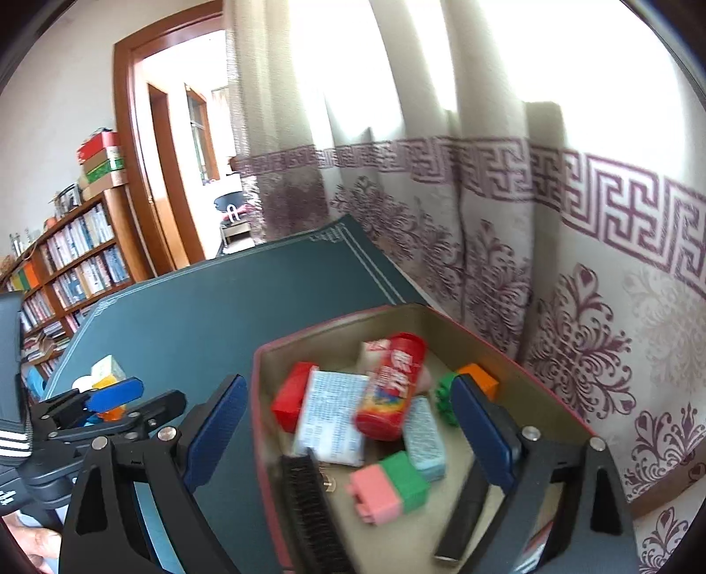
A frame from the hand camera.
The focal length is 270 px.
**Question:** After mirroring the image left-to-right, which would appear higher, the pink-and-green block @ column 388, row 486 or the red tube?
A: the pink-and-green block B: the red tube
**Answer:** B

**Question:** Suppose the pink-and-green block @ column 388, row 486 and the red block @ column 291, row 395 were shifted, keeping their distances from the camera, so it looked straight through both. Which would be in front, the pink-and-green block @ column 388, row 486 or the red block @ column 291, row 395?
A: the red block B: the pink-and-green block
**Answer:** B

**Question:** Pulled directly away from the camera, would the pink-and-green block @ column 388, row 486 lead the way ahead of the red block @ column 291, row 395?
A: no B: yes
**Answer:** A

